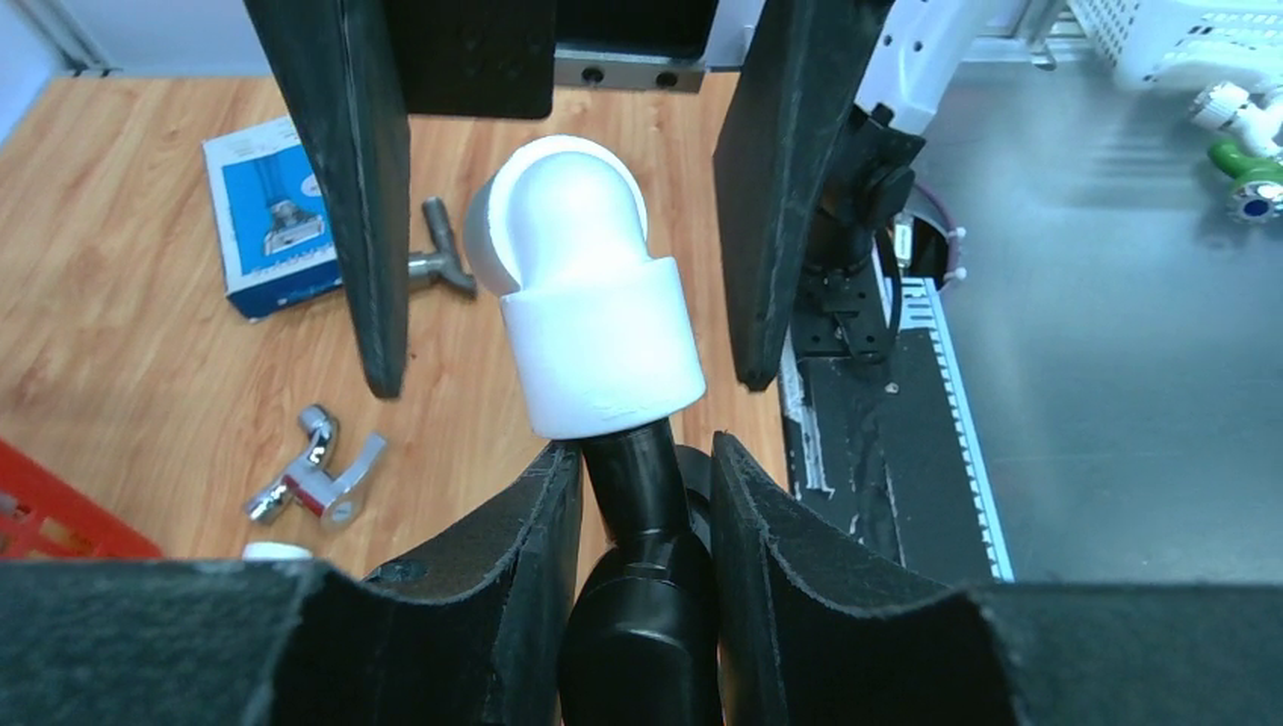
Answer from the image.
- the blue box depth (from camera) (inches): 20.9
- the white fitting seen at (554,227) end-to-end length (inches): 2.3
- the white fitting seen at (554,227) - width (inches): 1.2
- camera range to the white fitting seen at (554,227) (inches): 4.7
